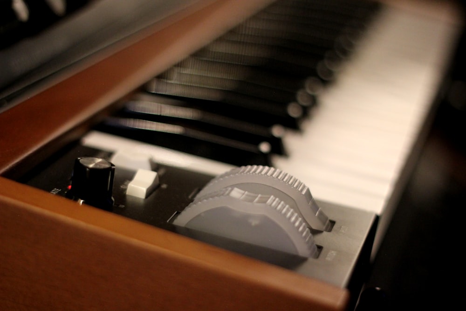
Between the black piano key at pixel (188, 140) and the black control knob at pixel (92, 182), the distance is 4 in.
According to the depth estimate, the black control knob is 12 in from the camera.
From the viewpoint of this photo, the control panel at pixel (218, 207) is 12 in away.
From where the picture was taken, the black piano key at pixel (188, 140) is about 16 in away.
